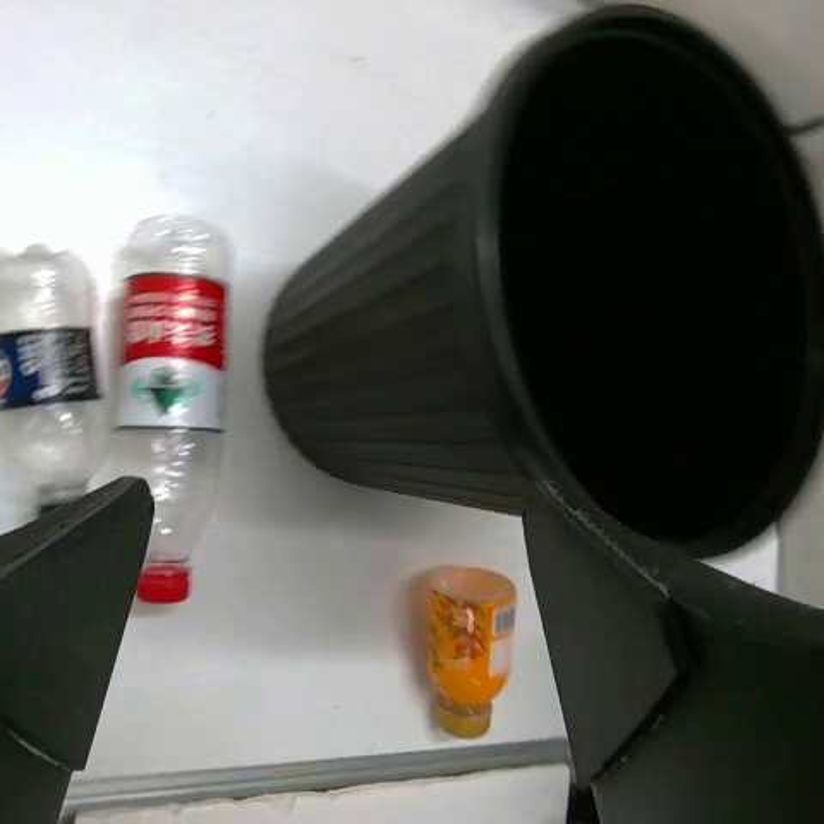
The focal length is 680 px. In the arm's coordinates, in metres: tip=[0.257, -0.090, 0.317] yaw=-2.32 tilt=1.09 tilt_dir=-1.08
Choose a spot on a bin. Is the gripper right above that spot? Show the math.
Bin: pixel (388, 378)
Where the gripper would land: (90, 490)
Offset right in the picture ≈ 0.096 m
Offset up in the picture ≈ 0.051 m
Picture right, in the arm's axes = (cos(yaw), sin(yaw)) = (cos(-2.32), sin(-2.32)) = (-0.681, -0.732)
Picture up, in the arm's axes = (-sin(yaw), cos(yaw)) = (0.732, -0.681)
Move = offset right × picture right + offset up × picture up = 0.096 × (-0.681, -0.732) + 0.051 × (0.732, -0.681) = (-0.028, -0.105) m
New position = tip + move = (0.257, -0.090) + (-0.028, -0.105) = (0.229, -0.195) m
Length of the move = √((-0.028)² + (-0.105)²) = 0.109 m
Lined up (within 0.02 m)? 0.109 ≥ 0.02, so no
